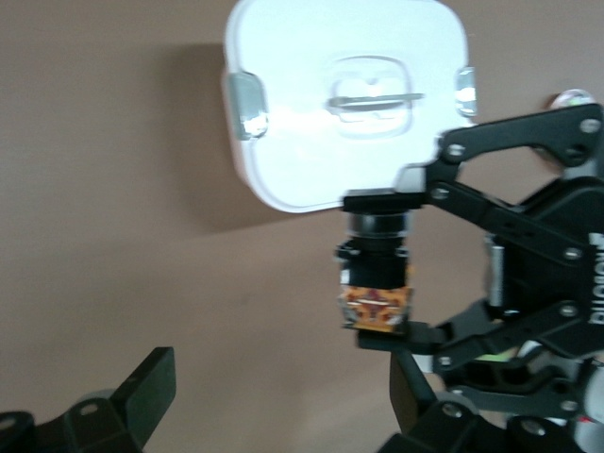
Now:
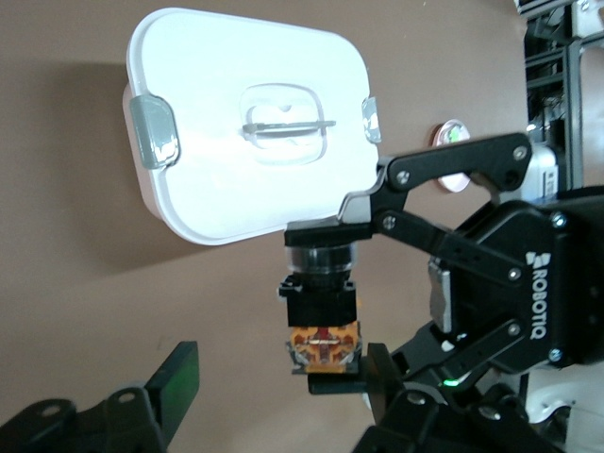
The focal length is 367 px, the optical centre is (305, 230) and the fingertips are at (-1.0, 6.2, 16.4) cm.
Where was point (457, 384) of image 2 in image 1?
[503, 359]
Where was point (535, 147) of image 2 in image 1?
out of view
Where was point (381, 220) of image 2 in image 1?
[430, 191]
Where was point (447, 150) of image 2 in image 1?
[505, 122]
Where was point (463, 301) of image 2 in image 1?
[515, 277]
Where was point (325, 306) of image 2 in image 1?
[375, 269]
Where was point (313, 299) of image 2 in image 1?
[365, 262]
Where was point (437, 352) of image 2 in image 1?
[483, 324]
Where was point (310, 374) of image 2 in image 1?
[360, 330]
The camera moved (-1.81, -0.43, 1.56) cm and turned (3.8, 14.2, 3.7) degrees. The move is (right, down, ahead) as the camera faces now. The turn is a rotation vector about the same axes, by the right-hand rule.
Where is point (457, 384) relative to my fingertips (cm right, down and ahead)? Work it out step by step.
Same point in image 1: (503, 359)
Lens distortion: small
With the camera's turn undone = (503, 359) rotated by (-3.8, -14.2, -3.7) degrees = (408, 364)
Disparity in x = 408 − 457 = -49 px
Pixels from centre = 408 − 305 = 103 px
Depth = (focal length × move right − pixels from centre × move ahead) / disparity = (367 × (-1.81) − 103 × 1.56) / (-49) = (-664.27 − 160.68) / (-49) = -824.95 / (-49) = 16.8 cm
Right of the camera = (x − centre x) × depth / focal length = (457 − 305) × 16.8 / 367 = 7.0 cm
Down from the camera = (y − centre y) × depth / focal length = (384 − 230) × 16.8 / 367 = 7.0 cm
Offset = (right, down, depth) − fingertips = (7.0, 7.0, 16.8) − (-1.0, 6.2, 16.4) = (8.0, 0.8, 0.4) cm
Would closing now pinch that exact spot? no
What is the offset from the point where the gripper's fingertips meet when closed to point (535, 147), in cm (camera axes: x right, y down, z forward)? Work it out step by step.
Same point in image 1: out of view, so can't triangulate
Estimated depth ≈ 15.4 cm
Right of the camera = (x − centre x) × depth / focal length = (535 − 305) × 15.4 / 367 = 9.7 cm
Down from the camera = (y − centre y) × depth / focal length = (147 − 230) × 15.4 / 367 = -3.5 cm
Offset = (right, down, depth) − fingertips = (9.7, -3.5, 15.4) − (-1.0, 6.2, 16.4) = (10.7, -9.7, -1.0) cm
Would closing now pinch that exact spot? no
